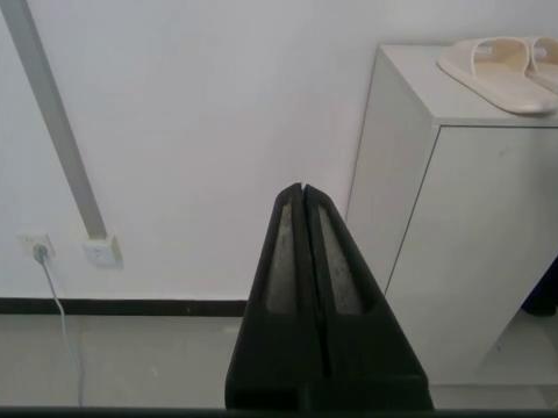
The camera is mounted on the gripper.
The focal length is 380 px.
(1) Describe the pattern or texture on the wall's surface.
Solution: The wall looks plain and white, with no printed pattern.
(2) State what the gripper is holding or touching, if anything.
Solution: The gripper doesn't appear to be holding or touching anything.
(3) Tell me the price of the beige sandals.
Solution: Can't tell from the photo.
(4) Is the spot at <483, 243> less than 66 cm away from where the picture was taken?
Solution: Yes.
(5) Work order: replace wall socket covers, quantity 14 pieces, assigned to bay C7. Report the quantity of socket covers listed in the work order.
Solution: The work order lists 14 pieces.
